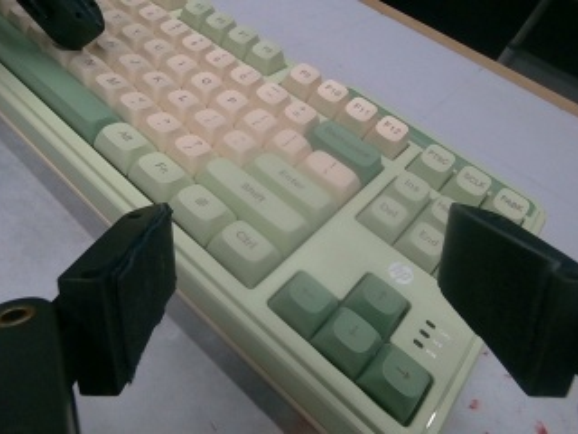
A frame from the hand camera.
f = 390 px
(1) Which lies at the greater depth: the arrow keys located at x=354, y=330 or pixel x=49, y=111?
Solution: pixel x=49, y=111
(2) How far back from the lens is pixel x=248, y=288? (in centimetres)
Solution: 13.7 centimetres
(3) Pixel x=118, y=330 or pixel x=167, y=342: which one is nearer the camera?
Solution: pixel x=118, y=330
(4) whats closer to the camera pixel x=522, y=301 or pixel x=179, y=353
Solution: pixel x=522, y=301
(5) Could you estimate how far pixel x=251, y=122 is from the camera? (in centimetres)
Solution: 18.6 centimetres
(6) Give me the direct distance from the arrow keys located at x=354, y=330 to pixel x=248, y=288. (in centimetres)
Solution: 3.9 centimetres
